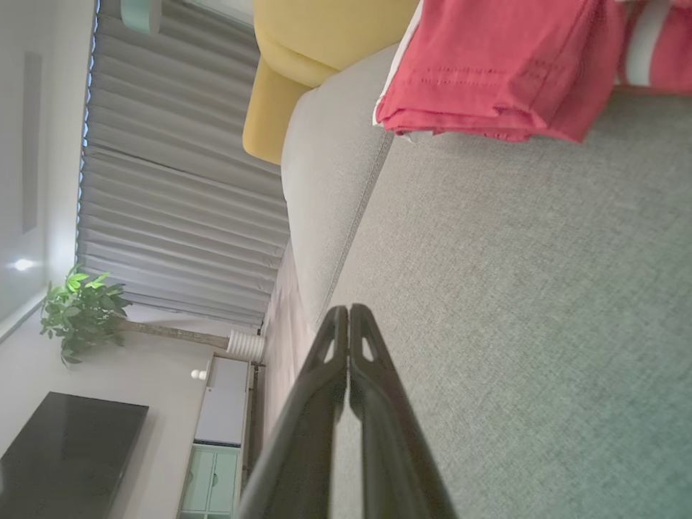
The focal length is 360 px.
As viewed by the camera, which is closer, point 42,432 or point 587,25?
point 587,25

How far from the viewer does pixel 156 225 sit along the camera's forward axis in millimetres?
3644

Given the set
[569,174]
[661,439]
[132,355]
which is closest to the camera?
[661,439]

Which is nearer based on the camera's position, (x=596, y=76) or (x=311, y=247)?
(x=596, y=76)

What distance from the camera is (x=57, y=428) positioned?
2300 millimetres

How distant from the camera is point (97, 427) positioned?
2395 mm

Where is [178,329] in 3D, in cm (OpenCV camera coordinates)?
(-168.5, 70.0, 351.6)

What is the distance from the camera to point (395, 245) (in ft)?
0.936

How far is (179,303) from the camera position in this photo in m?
3.988

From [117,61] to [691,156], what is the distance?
157.43 inches

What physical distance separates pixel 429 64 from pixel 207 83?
3.655m

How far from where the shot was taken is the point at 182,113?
331.5cm

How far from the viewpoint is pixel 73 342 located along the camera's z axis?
3.028m

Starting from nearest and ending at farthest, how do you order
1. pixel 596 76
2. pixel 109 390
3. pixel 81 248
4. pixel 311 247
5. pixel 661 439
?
1. pixel 661 439
2. pixel 596 76
3. pixel 311 247
4. pixel 109 390
5. pixel 81 248

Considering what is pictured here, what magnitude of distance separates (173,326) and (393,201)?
12.406 ft

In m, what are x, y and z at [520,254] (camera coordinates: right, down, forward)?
(0.080, -0.002, 0.164)

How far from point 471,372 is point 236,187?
3720mm

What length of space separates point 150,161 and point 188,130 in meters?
0.483

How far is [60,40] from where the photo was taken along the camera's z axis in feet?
9.677

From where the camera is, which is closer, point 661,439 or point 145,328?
point 661,439

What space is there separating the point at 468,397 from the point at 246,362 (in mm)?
3252

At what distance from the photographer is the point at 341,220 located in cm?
62.0

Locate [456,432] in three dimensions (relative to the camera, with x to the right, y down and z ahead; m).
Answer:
(0.054, 0.085, 0.168)
